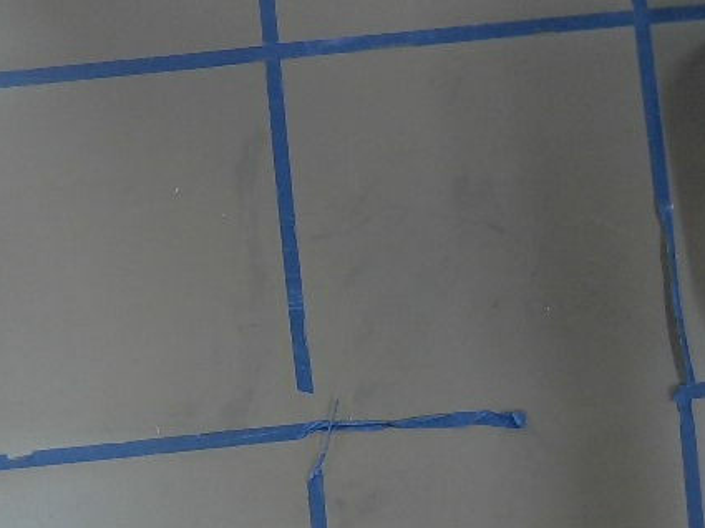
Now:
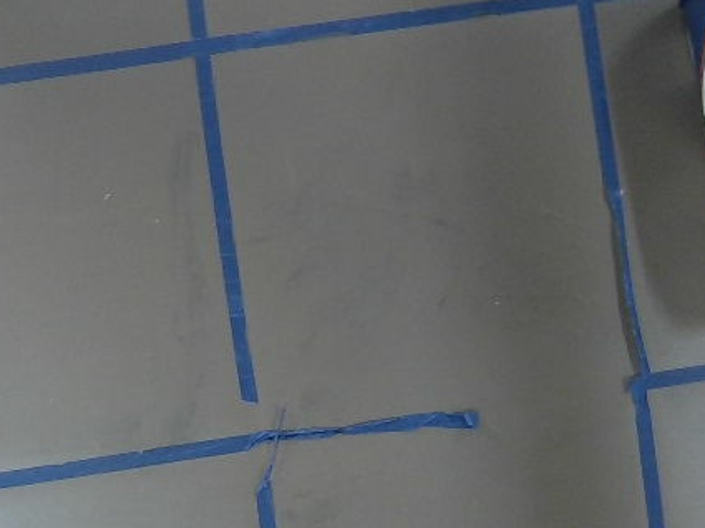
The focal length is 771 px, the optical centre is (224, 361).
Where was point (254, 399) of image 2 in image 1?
[309, 390]
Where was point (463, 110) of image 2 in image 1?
[522, 121]
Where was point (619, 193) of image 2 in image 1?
[670, 207]
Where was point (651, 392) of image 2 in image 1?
[695, 401]
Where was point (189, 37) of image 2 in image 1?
[261, 42]
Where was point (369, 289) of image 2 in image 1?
[424, 289]
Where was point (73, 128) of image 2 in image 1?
[148, 124]
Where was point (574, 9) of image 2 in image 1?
[631, 29]
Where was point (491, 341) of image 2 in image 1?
[541, 344]
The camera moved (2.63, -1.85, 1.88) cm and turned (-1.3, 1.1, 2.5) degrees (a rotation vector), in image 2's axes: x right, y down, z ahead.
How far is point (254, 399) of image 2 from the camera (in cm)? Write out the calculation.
Same point in image 1: (309, 390)
Lens distortion: small
Without the rotation = (309, 390) rotated by (1.3, -1.1, -2.5) degrees = (295, 369)
Shift in x = 295 - 254 = 41 px
Pixels from centre = 295 - 224 = 71 px
Depth = (focal length × move right - pixels from centre × move ahead) / shift = (771 × 2.63 - 71 × 1.88) / 41 = (2027.73 - 133.48) / 41 = 1894.25 / 41 = 46.2 cm
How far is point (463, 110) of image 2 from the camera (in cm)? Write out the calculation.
Same point in image 1: (522, 121)
Lens distortion: small
Without the rotation = (522, 121) rotated by (1.3, -1.1, -2.5) degrees = (496, 91)
Shift in x = 496 - 463 = 33 px
Pixels from centre = 496 - 224 = 272 px
Depth = (focal length × move right - pixels from centre × move ahead) / shift = (771 × 2.63 - 272 × 1.88) / 33 = (2027.73 - 511.36) / 33 = 1516.37 / 33 = 46.0 cm
